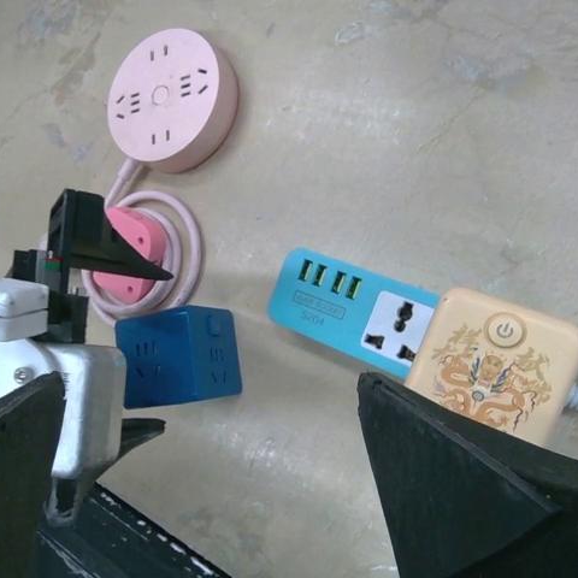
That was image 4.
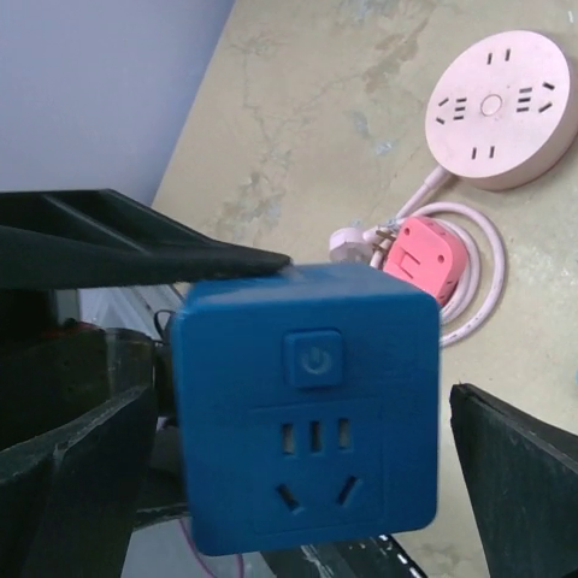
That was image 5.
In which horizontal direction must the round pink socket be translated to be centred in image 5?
left
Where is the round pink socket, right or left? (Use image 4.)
left
